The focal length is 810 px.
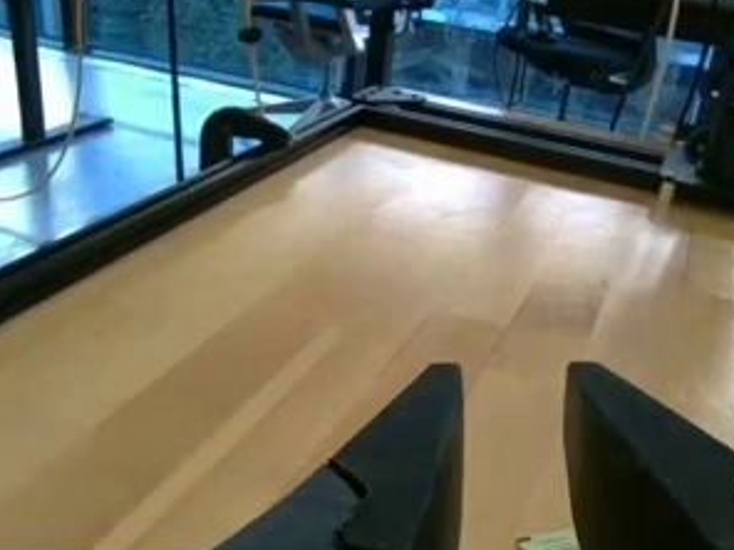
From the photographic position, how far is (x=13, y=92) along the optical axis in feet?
11.02

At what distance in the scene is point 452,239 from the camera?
1.884 ft

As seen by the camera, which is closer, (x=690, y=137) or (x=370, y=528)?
(x=370, y=528)

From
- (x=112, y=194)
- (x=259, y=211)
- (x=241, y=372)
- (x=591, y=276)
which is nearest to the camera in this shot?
(x=241, y=372)

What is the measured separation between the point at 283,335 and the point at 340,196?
20.9cm

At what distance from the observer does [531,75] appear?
2534 millimetres

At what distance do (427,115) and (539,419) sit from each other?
0.47 meters

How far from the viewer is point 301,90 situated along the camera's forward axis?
10.466 ft

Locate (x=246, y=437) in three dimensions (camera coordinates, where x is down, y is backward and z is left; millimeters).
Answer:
(72, -364, 53)

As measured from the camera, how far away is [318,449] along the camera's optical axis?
36.1 cm

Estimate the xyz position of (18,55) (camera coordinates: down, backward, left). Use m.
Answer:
(-0.728, -2.709, 1.147)

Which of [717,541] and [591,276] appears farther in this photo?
[591,276]

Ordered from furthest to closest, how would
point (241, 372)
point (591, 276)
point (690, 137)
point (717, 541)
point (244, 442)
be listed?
point (690, 137), point (591, 276), point (241, 372), point (244, 442), point (717, 541)

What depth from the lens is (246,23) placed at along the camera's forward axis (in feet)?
7.29

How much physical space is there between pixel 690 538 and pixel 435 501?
0.02 m

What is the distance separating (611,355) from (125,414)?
263mm

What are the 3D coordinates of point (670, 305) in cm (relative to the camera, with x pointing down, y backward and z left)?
(2.0, -51.4, -20.0)

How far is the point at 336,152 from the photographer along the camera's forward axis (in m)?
0.72

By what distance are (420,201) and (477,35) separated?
250.9cm

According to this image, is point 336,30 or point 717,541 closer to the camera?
point 717,541

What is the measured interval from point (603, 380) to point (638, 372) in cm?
36.8

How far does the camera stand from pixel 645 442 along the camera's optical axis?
3.06 inches

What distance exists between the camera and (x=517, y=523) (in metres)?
0.33
